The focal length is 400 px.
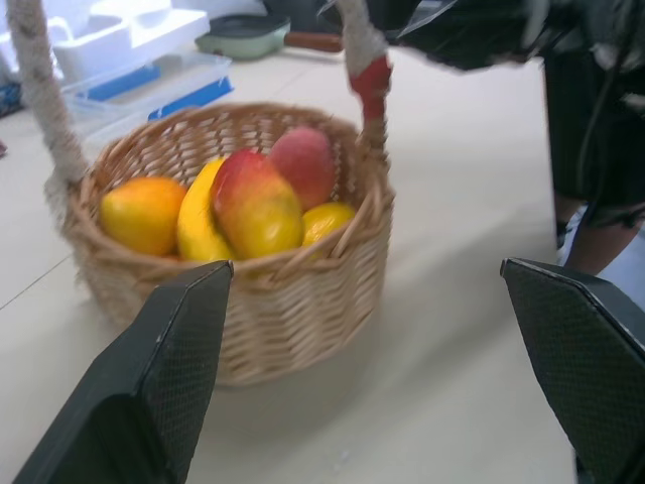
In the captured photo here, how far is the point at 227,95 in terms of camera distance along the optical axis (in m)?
0.593

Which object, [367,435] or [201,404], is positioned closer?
[201,404]

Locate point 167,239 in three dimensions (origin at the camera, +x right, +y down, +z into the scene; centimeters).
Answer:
(-9.5, -0.2, 24.5)

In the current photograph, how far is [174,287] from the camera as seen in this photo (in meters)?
0.076

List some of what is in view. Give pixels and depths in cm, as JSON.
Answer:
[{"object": "curved yellow banana", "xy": [198, 217], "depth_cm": 23.4}]

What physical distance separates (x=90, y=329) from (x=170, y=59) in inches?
19.94

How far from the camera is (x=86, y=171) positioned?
0.236 metres

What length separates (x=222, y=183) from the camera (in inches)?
9.23

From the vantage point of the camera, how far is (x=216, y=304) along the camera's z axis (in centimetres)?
8.7

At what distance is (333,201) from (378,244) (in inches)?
3.46

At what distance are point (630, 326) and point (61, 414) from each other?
0.284ft

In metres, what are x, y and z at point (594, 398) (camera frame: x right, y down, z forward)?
(0.047, 0.027, 0.068)

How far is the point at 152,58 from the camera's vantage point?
588 millimetres

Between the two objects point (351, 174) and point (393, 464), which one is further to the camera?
point (351, 174)

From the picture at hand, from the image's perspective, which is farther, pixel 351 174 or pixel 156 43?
pixel 156 43

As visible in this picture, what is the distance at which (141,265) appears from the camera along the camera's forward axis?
183 millimetres

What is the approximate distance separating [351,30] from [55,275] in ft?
0.919

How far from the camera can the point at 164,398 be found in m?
0.061
